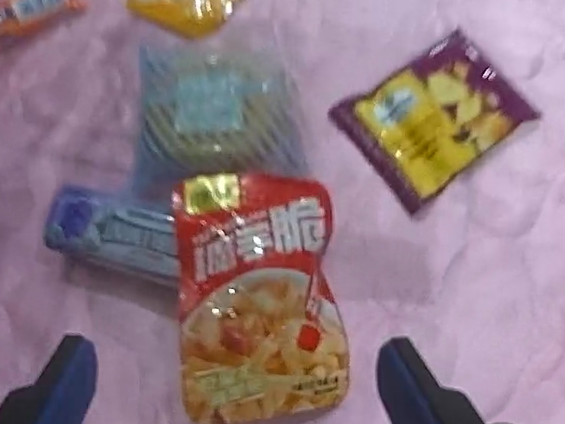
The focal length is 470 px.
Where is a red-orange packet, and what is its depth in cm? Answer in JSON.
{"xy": [264, 340], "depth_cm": 15.5}
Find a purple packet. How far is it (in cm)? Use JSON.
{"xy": [443, 109], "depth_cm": 17.4}
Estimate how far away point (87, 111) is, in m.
0.215
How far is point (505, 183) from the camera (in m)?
0.165
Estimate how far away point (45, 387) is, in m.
0.089
